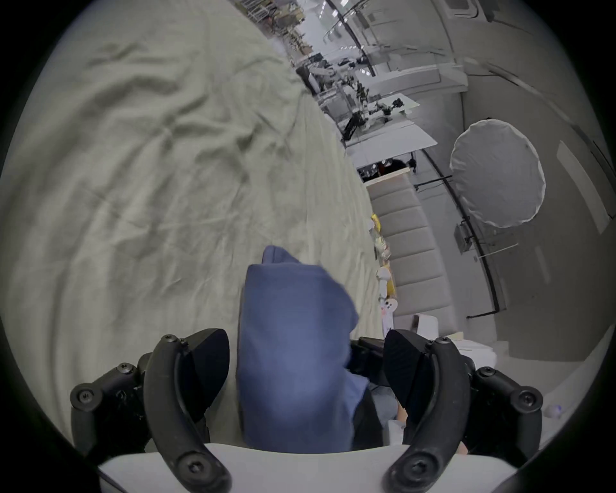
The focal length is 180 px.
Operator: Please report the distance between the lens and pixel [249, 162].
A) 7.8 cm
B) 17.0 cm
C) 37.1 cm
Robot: B) 17.0 cm
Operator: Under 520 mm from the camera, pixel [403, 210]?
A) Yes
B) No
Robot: B) No
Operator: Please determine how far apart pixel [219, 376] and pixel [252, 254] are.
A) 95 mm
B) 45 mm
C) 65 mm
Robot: A) 95 mm
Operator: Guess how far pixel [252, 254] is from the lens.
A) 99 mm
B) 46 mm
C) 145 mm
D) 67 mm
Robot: C) 145 mm
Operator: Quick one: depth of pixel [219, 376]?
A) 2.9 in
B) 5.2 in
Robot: A) 2.9 in
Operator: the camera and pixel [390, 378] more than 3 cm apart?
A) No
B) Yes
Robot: B) Yes
